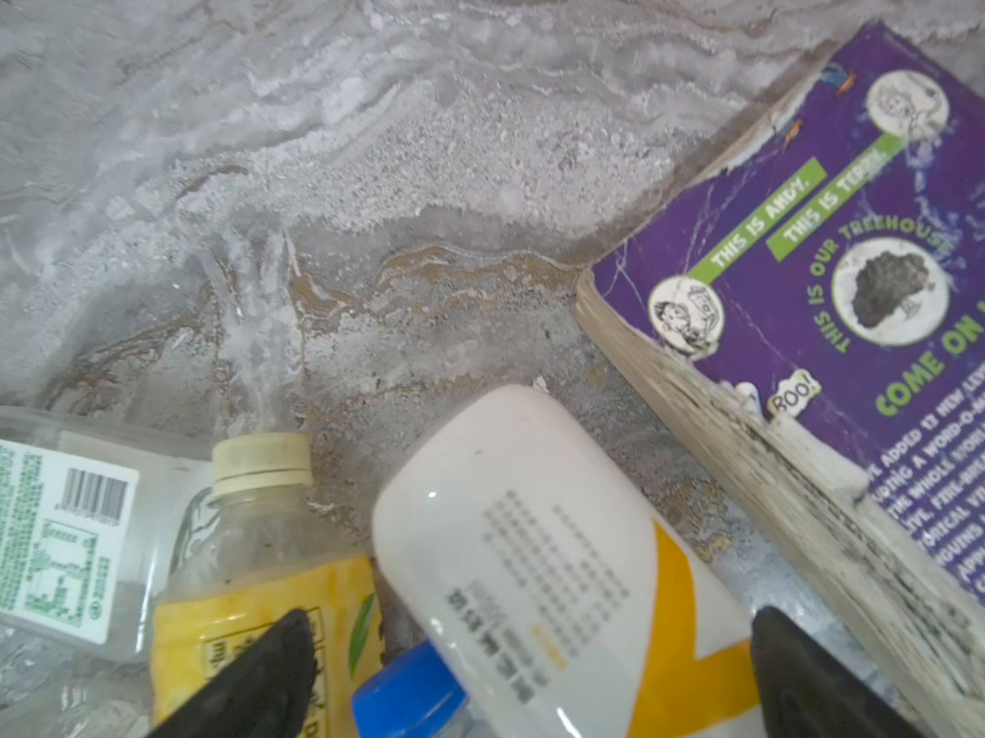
### On the horizontal interval spanning the centers of the book at pixel (x=958, y=334) and the white bottle at pixel (x=545, y=540), which end, right or left, is the book at pixel (x=958, y=334) at?
right

### Suppose the book at pixel (x=958, y=334) and the white bottle at pixel (x=545, y=540) trade spots. Would the book at pixel (x=958, y=334) then be the one farther right in the image?
no

